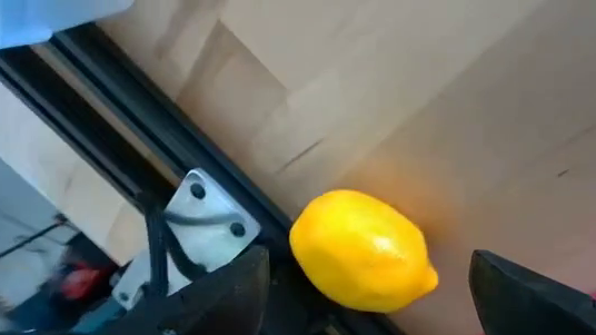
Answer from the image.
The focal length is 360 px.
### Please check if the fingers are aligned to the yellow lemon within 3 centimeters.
yes

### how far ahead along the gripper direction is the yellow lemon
about 4.2 centimeters

